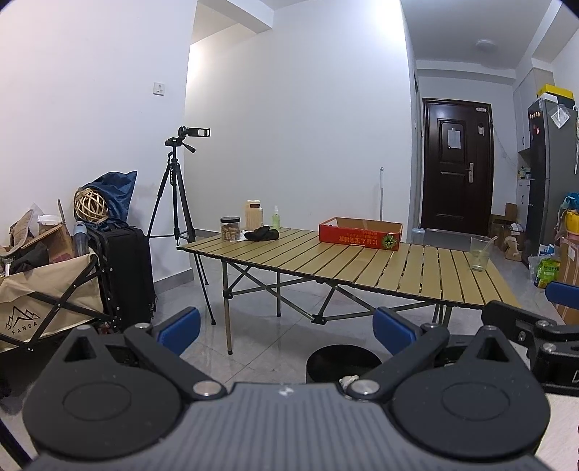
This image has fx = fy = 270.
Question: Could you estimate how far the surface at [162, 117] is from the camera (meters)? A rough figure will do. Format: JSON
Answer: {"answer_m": 1.52}

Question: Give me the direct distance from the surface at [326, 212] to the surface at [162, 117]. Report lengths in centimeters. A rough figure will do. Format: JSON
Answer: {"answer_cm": 160}

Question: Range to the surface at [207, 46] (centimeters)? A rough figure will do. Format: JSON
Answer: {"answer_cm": 275}

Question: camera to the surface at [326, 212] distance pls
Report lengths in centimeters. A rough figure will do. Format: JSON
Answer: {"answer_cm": 243}

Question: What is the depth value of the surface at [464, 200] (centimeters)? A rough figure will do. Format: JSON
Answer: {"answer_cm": 362}

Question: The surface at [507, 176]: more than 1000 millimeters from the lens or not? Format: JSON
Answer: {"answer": true}

